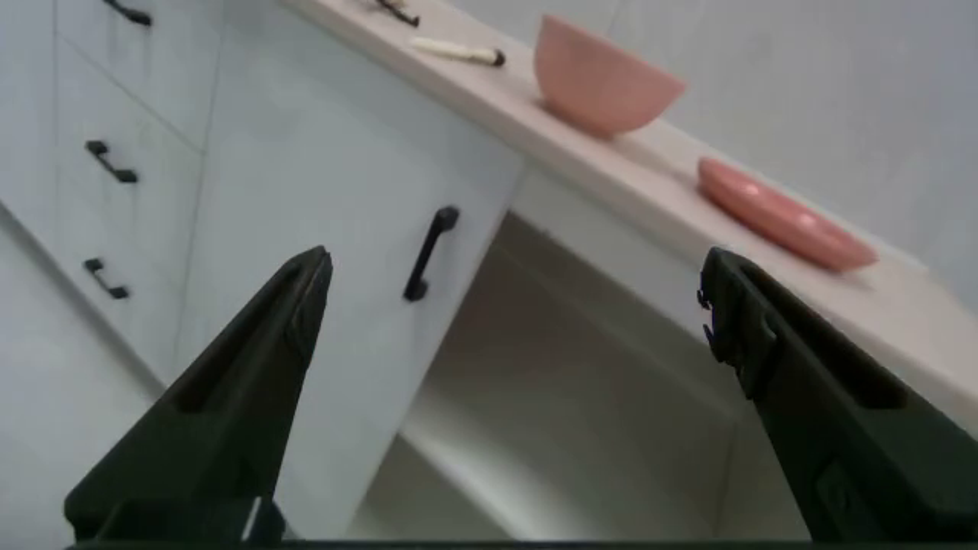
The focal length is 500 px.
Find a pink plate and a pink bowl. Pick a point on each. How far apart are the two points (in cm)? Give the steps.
Pink plate: pixel (769, 213), depth ≈ 37.4 cm
Pink bowl: pixel (608, 92), depth ≈ 39.8 cm
Difference in the image plane ≈ 15.3 cm
Depth difference = 39.8 − 37.4 = 2.4 cm
Total distance = √(difference in the image plane² + depth difference²) = √(15.3² + 2.4²) = 15.5 cm
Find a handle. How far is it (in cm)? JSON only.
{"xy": [446, 216], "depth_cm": 41.9}
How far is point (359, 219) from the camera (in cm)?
49.4
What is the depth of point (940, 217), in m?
0.69
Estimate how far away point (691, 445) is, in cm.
72.6
